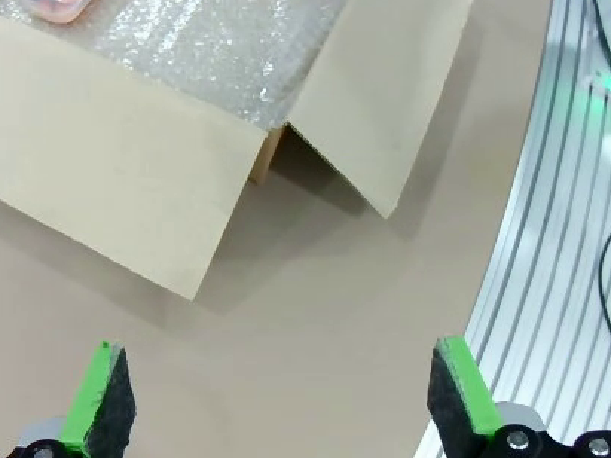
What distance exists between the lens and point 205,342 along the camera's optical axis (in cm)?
38.9

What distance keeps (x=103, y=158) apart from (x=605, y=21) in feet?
2.543

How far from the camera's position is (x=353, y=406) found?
39.7cm

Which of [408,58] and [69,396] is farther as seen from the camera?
[408,58]

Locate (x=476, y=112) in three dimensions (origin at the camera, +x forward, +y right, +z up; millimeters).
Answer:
(478, 161, 107)

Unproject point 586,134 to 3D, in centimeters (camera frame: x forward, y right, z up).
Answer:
(68.1, 39.8, 12.7)

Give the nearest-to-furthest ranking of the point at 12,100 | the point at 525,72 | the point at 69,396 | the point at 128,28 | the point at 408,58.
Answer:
1. the point at 12,100
2. the point at 69,396
3. the point at 408,58
4. the point at 128,28
5. the point at 525,72

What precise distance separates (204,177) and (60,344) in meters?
0.171

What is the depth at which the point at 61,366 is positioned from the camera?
1.196 ft

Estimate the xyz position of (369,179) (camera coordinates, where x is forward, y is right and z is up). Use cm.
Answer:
(37.6, 4.5, 3.5)

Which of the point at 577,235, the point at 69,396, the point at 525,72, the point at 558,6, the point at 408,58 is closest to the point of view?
the point at 69,396

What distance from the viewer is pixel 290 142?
1.438ft

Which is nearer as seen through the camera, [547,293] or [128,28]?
[128,28]

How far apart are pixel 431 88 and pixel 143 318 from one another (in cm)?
29.1

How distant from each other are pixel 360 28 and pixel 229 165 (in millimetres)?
137

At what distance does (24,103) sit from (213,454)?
288 mm

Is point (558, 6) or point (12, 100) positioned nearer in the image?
point (12, 100)

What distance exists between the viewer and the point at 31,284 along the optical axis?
37.5 centimetres

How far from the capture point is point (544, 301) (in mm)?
604

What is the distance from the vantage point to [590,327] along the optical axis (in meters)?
0.606

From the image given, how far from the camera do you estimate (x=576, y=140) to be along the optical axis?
674 mm

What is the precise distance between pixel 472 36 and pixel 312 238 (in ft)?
0.879

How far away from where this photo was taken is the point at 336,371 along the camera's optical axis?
1.316 ft
